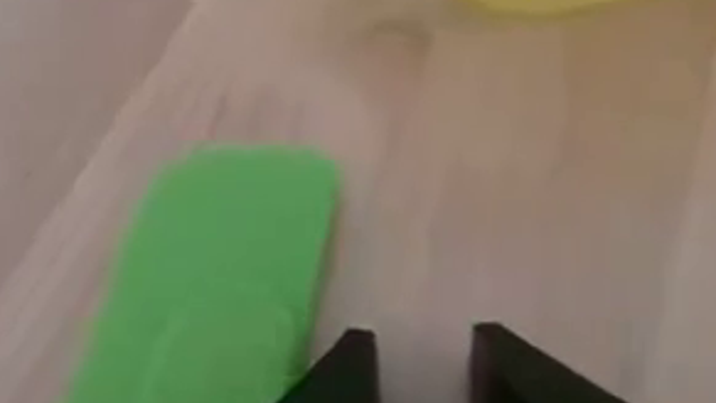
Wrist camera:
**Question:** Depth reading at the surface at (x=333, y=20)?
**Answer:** 0.143 meters.

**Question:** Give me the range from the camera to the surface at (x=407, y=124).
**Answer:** 0.130 meters.

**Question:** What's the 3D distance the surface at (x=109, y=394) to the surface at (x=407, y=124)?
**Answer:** 0.062 meters.

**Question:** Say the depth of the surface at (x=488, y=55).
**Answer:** 0.136 meters.

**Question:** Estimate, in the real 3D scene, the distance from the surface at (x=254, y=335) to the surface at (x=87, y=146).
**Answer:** 0.047 meters.

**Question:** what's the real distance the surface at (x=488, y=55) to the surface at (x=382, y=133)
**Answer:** 0.024 meters.

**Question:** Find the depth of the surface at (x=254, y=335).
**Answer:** 0.111 meters.

